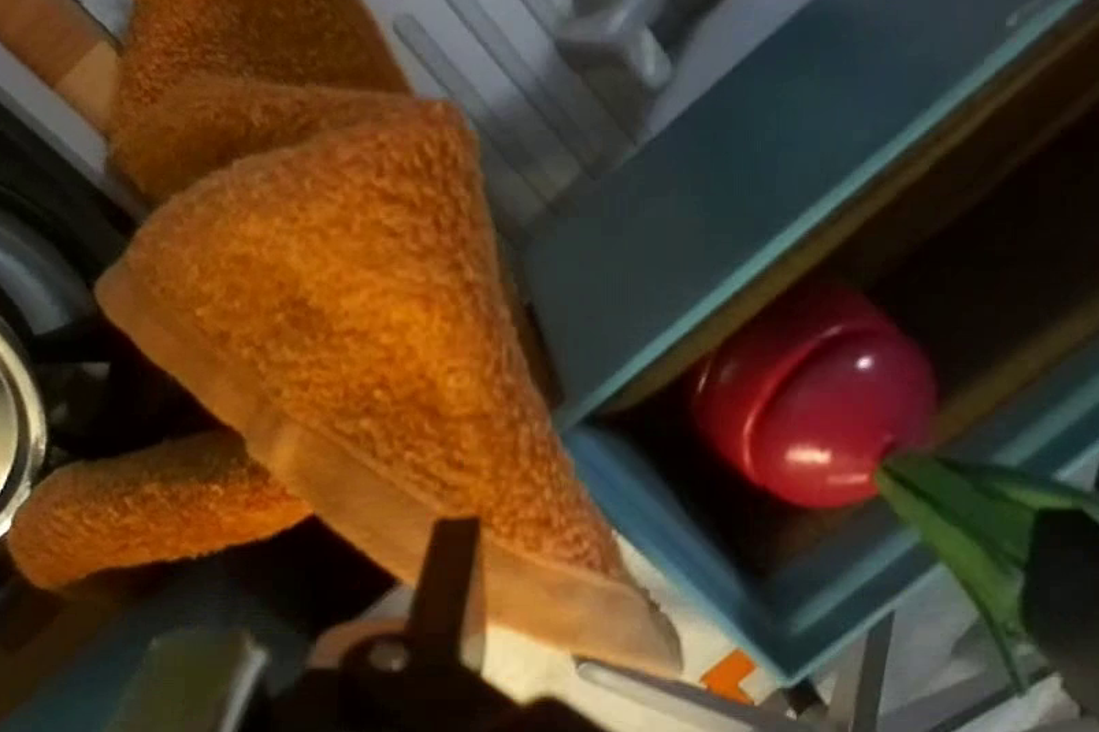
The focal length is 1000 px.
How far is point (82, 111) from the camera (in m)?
0.292
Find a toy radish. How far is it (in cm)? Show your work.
Pixel: (821, 401)
Endpoints: (741, 475), (894, 323)
Apparent span = √((894 − 741)² + (475 − 323)²) = 216 px
Physical span ≈ 4.7 cm
Depth = focal length × physical span / apparent span = 1000 × 4.7 / 216 = 21.8 cm
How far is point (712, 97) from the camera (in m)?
0.272
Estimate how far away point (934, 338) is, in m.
0.249
